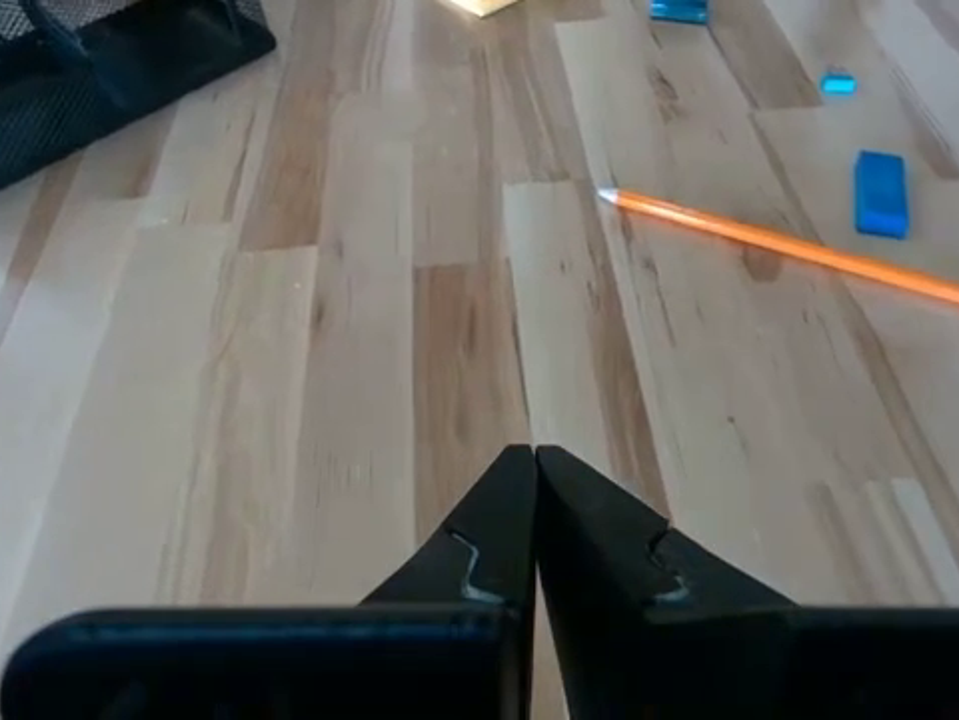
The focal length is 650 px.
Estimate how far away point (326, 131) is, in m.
0.354
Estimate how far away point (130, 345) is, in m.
0.277
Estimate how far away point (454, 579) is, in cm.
6.2
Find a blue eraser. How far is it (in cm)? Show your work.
Location: (878, 169)
Opposite edges: (856, 195), (906, 195)
Apparent size = 906 - 856 = 50 px
True size ≈ 2.2 cm
Depth = focal length * true size / apparent size = 650 * 2.2 / 50 = 28.6 cm
